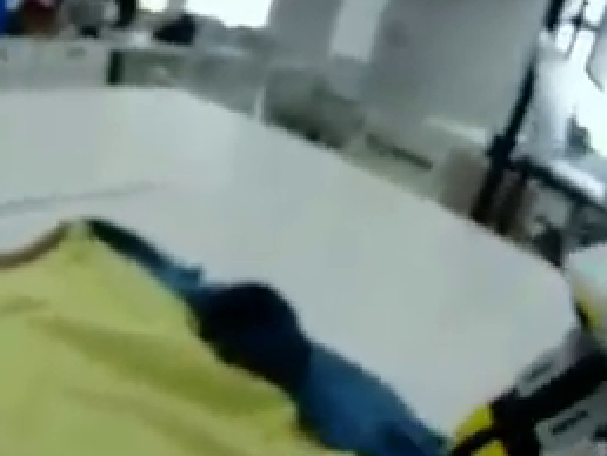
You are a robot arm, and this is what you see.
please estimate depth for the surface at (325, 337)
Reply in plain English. Maybe 15.7 inches.
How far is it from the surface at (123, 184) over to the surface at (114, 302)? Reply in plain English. That's roughly 10.6 inches.
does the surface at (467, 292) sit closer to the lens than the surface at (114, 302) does nope
